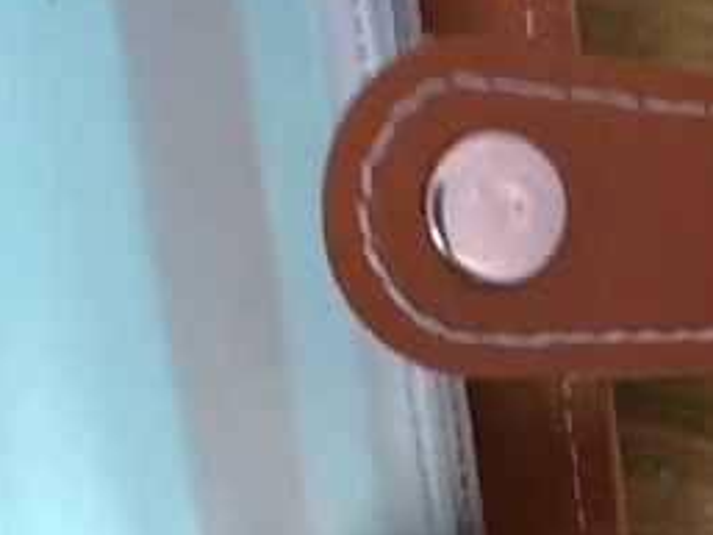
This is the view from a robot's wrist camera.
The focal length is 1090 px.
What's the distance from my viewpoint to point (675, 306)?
The range from the camera to point (675, 306) is 7.3 centimeters.
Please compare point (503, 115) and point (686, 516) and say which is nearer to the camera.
Of point (686, 516) and point (503, 115), the one nearer the lens is point (503, 115).
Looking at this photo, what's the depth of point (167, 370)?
From the lens, point (167, 370) is about 9.4 centimeters away.
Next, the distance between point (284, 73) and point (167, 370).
The estimated distance from point (167, 370) to point (284, 73) is 2.7 centimeters.
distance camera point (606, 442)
Point (606, 442) sits 8.8 centimeters from the camera.
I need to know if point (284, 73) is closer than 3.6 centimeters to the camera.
no
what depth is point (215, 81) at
Point (215, 81) is at a depth of 8.9 centimeters.
